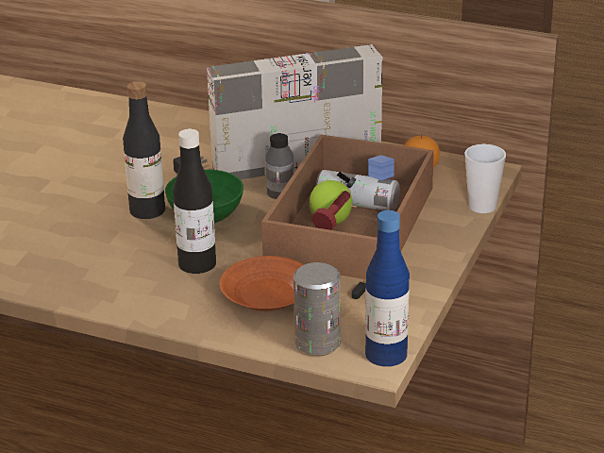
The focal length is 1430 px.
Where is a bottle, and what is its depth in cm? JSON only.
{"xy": [142, 158], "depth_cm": 230.6}
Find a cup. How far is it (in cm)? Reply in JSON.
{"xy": [484, 176], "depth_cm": 231.9}
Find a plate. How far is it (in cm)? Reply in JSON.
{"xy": [260, 282], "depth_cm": 219.3}
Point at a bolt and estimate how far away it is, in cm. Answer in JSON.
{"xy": [328, 214], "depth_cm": 222.7}
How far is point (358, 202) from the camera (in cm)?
235.6
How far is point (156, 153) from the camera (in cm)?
231.5
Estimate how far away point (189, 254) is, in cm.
220.7
